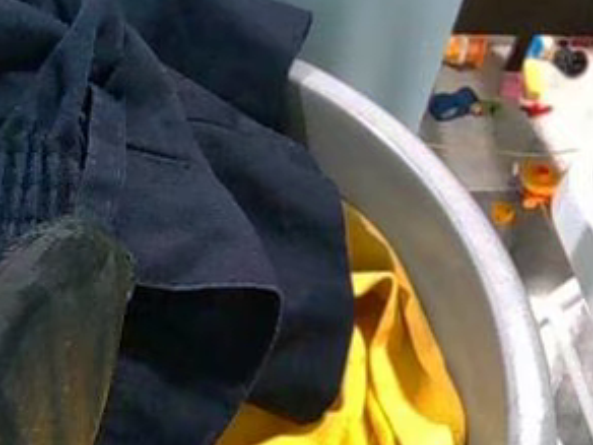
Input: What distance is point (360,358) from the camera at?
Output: 27.6cm
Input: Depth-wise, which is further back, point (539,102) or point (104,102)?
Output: point (539,102)
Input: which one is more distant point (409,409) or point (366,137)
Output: point (366,137)
